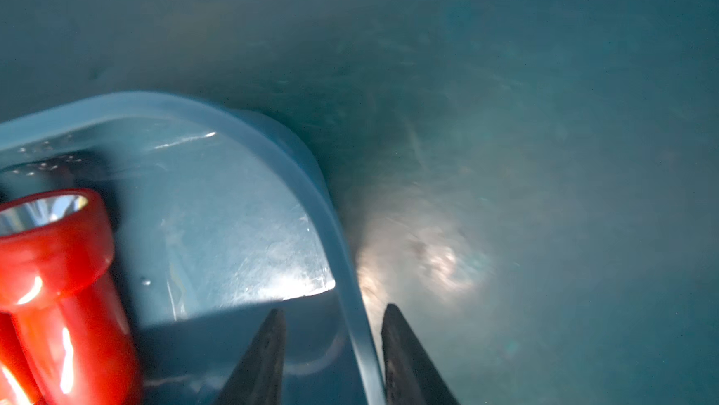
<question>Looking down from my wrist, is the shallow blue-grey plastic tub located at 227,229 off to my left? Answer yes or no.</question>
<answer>yes</answer>
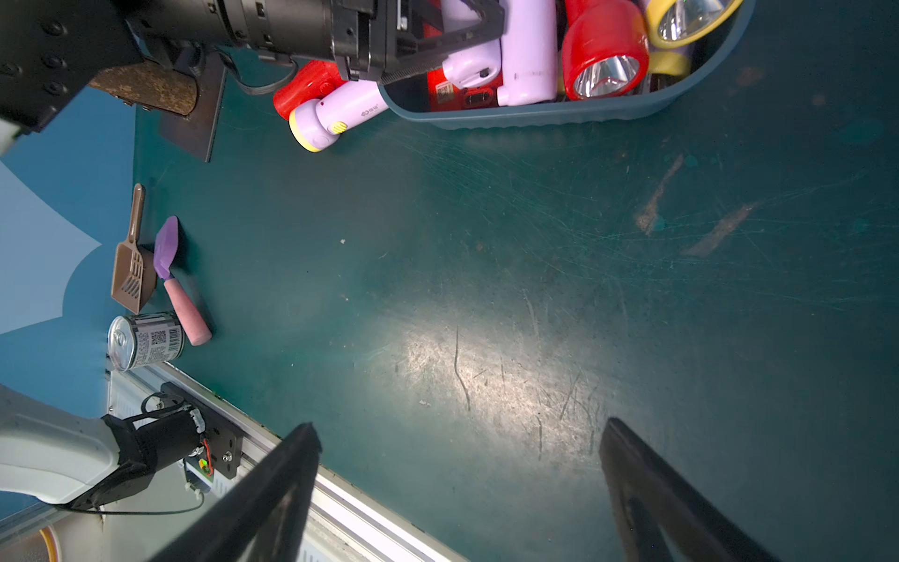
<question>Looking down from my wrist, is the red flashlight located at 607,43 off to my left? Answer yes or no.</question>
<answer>no</answer>
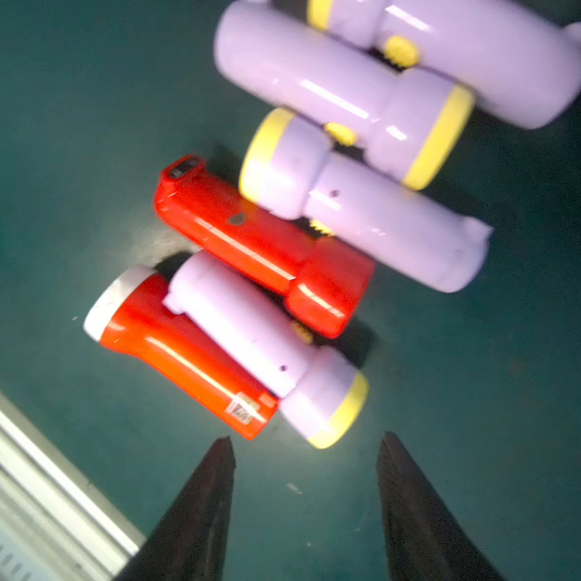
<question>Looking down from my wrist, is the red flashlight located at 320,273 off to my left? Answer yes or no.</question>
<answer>no</answer>
